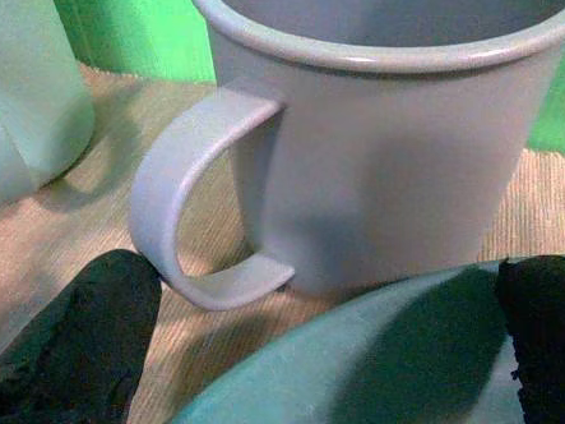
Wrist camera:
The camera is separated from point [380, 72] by 8.4 centimetres.
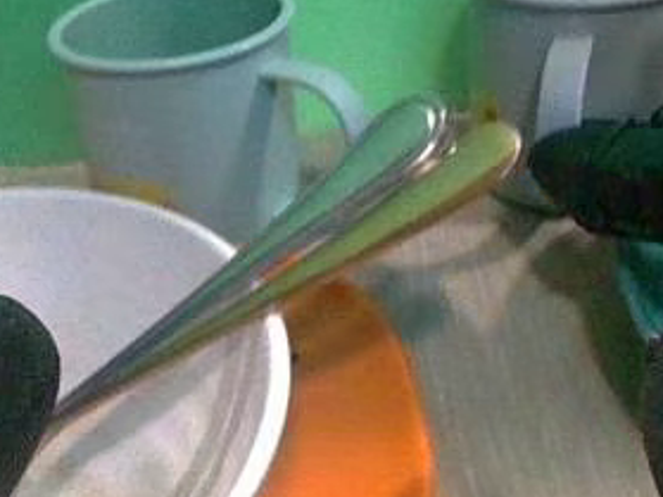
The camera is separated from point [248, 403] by 18.7 centimetres.
